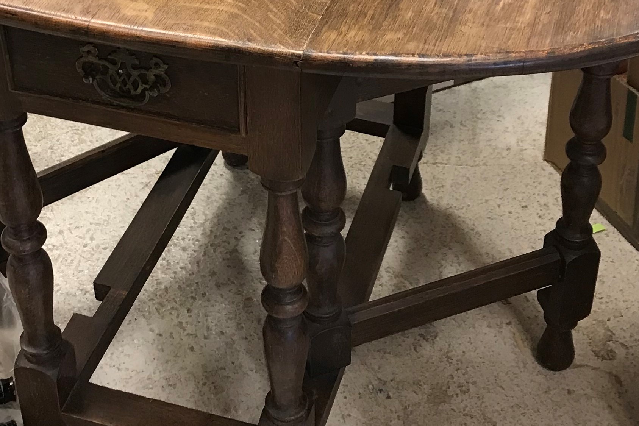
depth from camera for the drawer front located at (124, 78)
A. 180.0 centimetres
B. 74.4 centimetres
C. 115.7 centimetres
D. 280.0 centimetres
A.
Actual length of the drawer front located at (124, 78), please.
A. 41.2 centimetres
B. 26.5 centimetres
B.
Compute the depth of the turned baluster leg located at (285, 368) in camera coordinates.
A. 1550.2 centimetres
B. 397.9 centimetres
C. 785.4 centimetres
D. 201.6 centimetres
D.
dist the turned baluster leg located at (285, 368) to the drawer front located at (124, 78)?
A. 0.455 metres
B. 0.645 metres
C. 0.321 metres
A.
